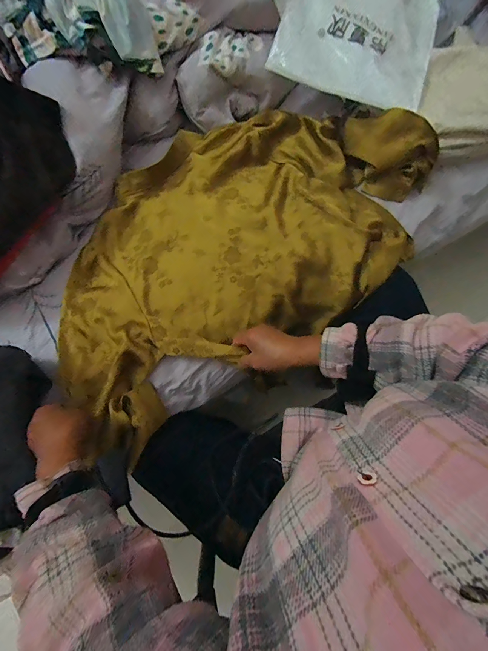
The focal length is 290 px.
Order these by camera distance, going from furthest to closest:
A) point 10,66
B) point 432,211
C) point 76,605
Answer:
1. point 432,211
2. point 10,66
3. point 76,605

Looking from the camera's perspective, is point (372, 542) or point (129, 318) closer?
point (372, 542)

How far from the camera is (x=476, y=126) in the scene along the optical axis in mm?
537

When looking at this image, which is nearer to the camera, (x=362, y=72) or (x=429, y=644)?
(x=429, y=644)

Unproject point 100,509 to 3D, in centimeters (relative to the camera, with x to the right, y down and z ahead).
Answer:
(-16.0, 20.5, 32.5)

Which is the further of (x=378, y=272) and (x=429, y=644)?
(x=378, y=272)

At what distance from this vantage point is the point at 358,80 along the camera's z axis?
21.52 inches

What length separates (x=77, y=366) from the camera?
510 mm

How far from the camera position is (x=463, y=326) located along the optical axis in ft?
1.11

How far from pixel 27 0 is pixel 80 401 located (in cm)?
63.2

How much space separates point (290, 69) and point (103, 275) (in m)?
0.52

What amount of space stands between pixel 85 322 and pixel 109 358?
0.262ft

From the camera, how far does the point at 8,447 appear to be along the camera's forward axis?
1.377 feet

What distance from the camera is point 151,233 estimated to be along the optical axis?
0.57 metres

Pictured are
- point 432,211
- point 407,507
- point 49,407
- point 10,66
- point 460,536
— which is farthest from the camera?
point 432,211

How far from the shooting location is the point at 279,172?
57.9 centimetres

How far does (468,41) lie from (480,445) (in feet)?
2.90

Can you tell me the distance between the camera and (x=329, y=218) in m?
0.56

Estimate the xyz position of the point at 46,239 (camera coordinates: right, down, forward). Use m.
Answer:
(-0.364, -0.159, 0.537)

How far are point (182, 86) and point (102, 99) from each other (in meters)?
0.15

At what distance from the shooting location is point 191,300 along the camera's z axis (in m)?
0.55

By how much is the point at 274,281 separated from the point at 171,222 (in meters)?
0.23

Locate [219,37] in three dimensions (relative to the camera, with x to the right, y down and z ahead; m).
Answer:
(-0.043, -0.514, 0.520)
